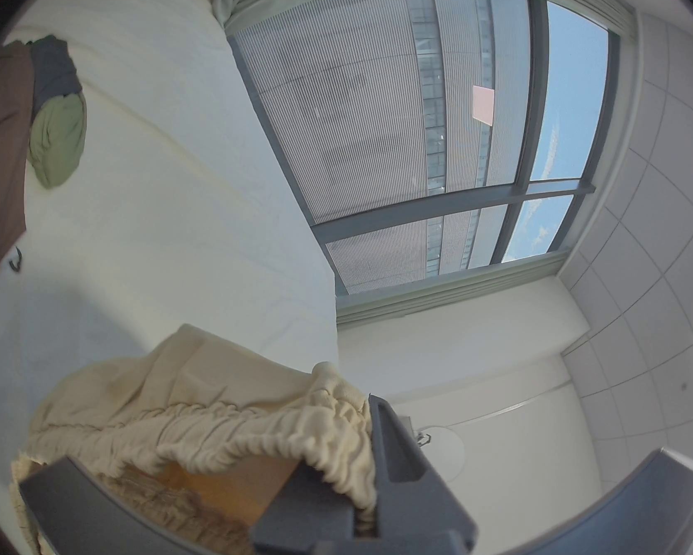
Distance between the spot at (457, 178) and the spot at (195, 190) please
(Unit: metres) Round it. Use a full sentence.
The segment joining the spot at (457, 178) and the spot at (195, 190) has a length of 1.51 m.
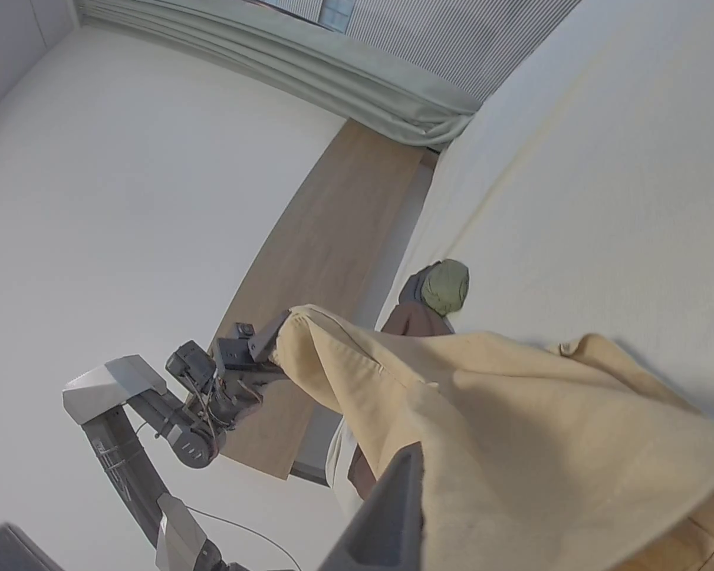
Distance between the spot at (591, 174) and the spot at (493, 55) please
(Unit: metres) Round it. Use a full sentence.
The segment joining the spot at (591, 174) and the spot at (493, 55) has a length of 1.02 m.
